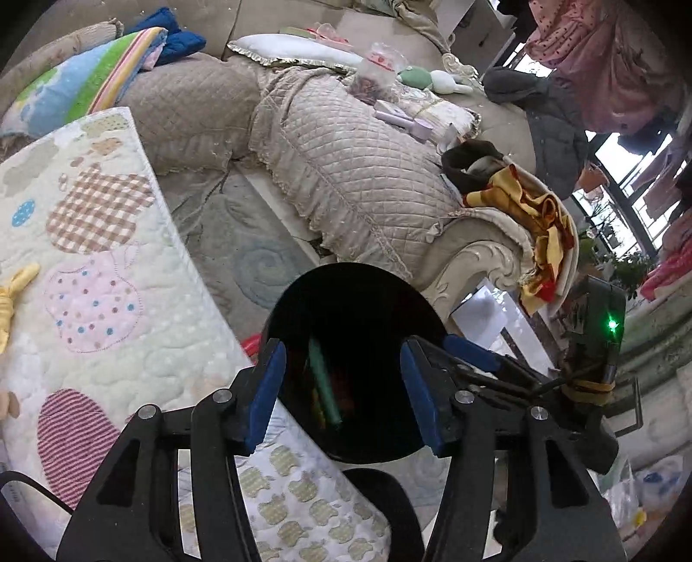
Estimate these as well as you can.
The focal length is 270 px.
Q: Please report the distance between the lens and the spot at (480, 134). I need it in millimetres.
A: Close to 887 mm.
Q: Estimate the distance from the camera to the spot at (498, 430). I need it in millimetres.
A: The spot at (498, 430) sits about 63 mm away.
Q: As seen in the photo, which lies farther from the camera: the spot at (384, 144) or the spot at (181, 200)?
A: The spot at (181, 200) is further.
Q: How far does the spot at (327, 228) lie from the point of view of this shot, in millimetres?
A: 818 mm, roughly.
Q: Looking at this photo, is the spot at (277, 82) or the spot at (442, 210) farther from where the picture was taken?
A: That would be the spot at (277, 82).
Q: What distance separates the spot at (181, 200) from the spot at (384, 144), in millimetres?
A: Best guess: 704 mm.
